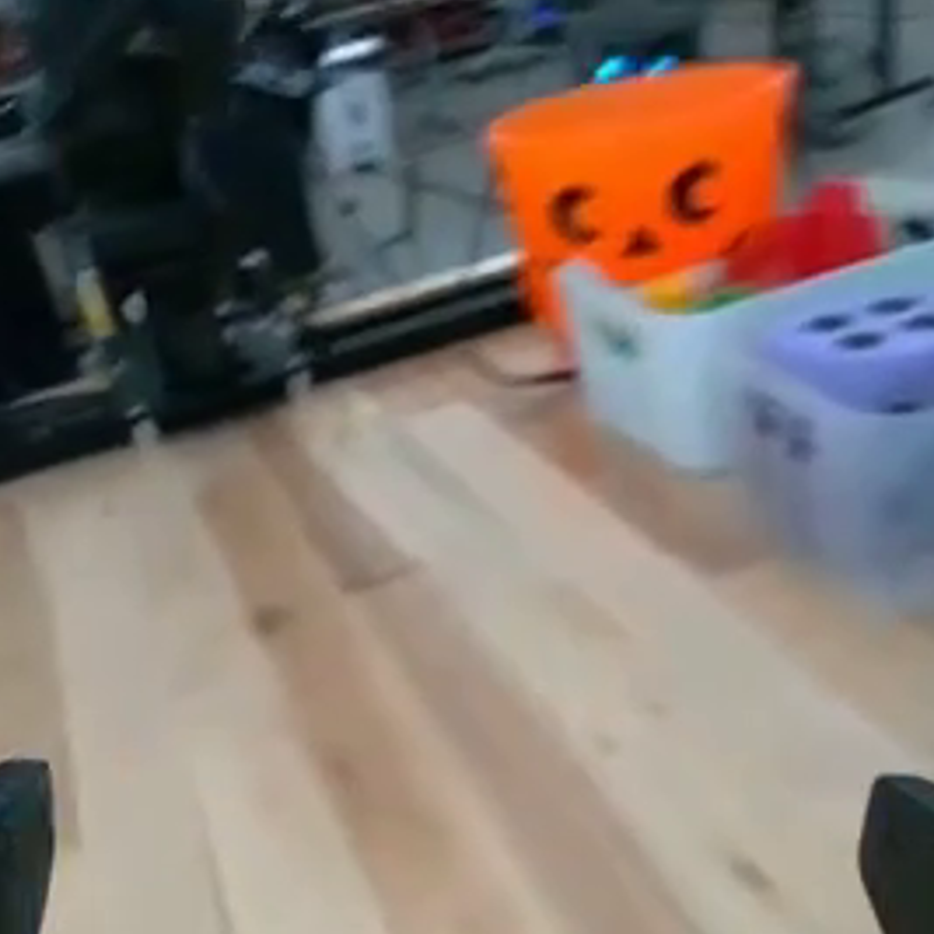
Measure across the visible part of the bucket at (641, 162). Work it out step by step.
Actual size ≈ 15.4 cm
Opposite edges: (514, 225), (783, 159)
Size in pixels = sqrt((783 - 514)^2 + (225 - 159)^2) = 277 px
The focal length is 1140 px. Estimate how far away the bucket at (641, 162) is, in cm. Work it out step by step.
Depth = focal length * actual size / size in pixels = 1140 * 15.4 / 277 = 63.4 cm
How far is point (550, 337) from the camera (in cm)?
74.9
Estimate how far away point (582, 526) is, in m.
0.529
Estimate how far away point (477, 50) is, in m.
4.610
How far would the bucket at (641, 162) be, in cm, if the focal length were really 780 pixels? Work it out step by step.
Depth = focal length * actual size / size in pixels = 780 * 15.4 / 277 = 43.4 cm
